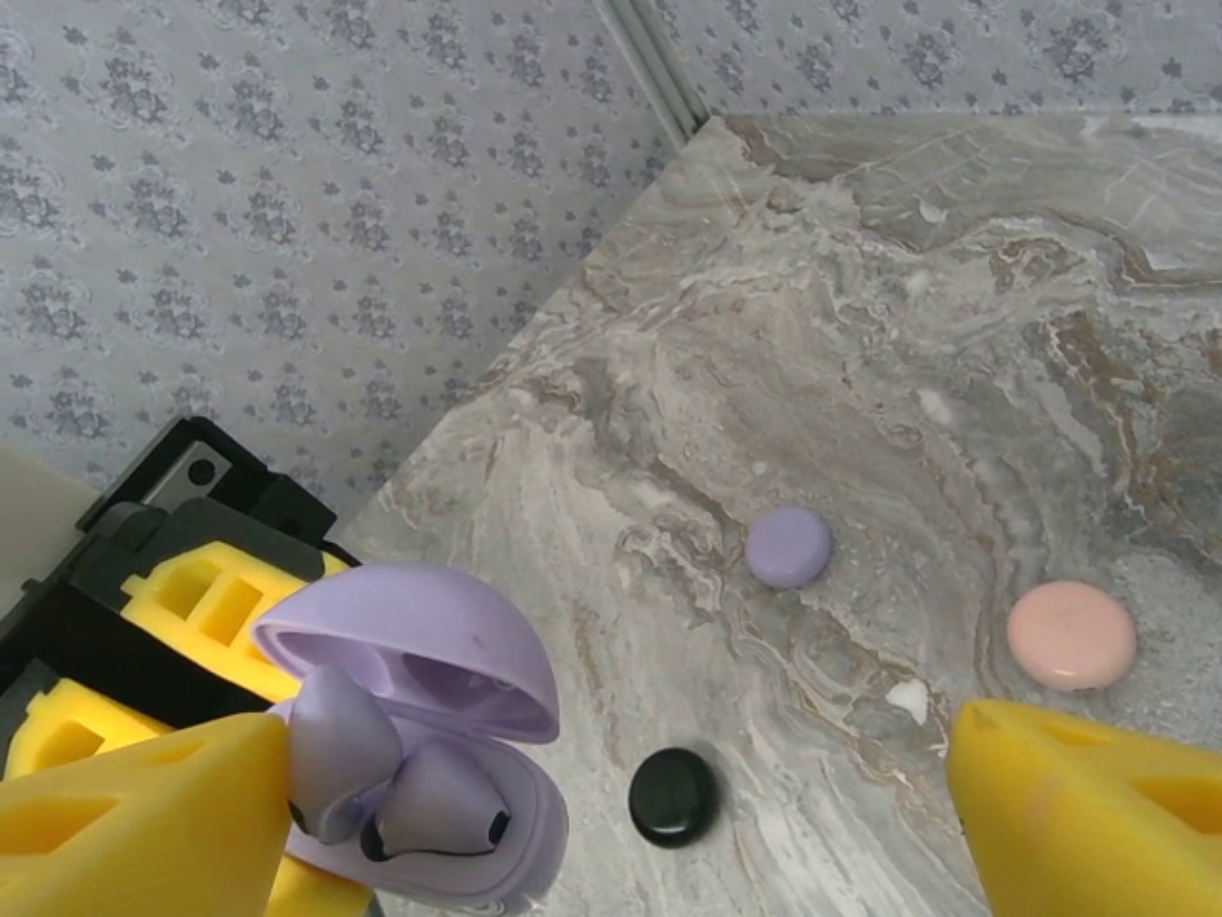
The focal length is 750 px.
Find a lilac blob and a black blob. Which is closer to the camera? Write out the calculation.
Lilac blob: at (787, 545), depth: about 42.9 cm
Black blob: at (674, 793), depth: about 38.1 cm
Depths: 38.1 < 42.9
Closer to the camera: black blob
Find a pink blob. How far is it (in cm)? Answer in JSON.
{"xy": [1068, 633], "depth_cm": 32.6}
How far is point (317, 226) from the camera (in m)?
0.685
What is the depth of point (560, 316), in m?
0.740
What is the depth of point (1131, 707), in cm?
31.3
